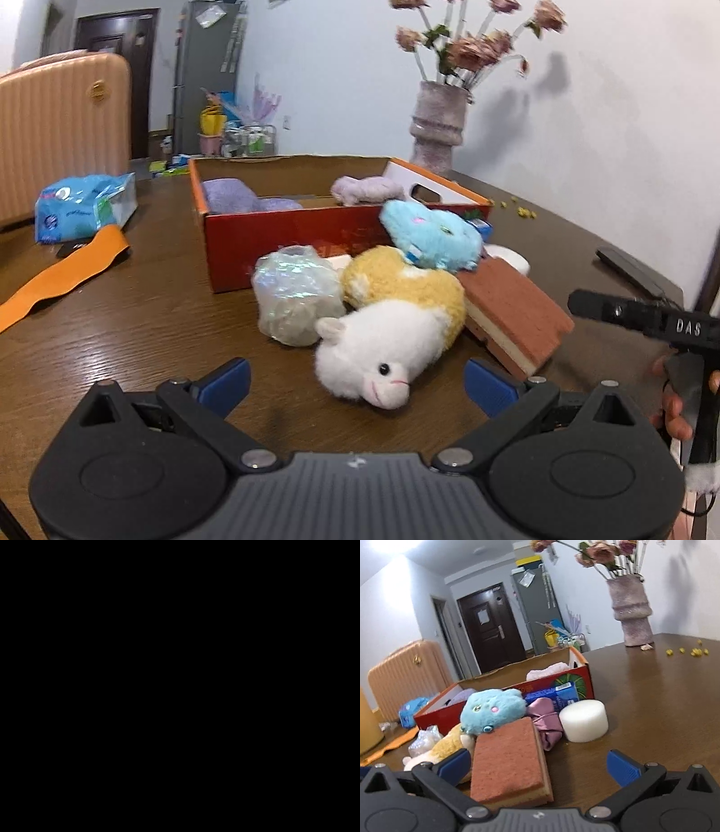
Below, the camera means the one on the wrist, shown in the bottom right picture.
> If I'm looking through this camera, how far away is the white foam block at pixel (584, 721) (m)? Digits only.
0.238
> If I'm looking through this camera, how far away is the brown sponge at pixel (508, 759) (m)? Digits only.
0.186
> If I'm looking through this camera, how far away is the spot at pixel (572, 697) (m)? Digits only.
0.290
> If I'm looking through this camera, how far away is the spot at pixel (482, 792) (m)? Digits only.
0.159
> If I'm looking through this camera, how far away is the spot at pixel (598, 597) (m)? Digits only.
1.435
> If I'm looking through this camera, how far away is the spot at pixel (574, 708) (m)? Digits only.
0.264
